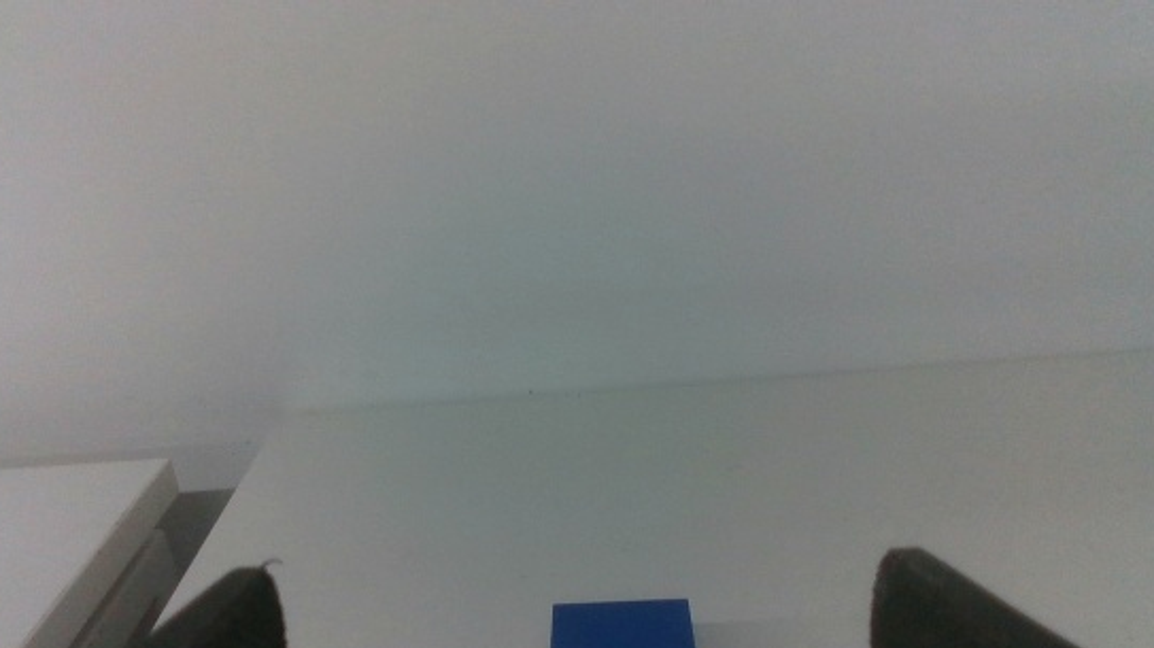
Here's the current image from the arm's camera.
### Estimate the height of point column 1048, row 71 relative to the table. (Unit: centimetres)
18.1 cm.

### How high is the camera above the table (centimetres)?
26.9 cm.

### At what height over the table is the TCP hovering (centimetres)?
19.4 cm.

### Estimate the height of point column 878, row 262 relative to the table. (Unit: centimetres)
7.3 cm.

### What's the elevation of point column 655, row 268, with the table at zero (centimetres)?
8.2 cm.

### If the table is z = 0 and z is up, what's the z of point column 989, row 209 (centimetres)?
10.2 cm.

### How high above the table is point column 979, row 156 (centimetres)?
13.5 cm.

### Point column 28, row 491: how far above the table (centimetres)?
0.0 cm.

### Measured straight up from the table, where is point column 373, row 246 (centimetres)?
11.1 cm.

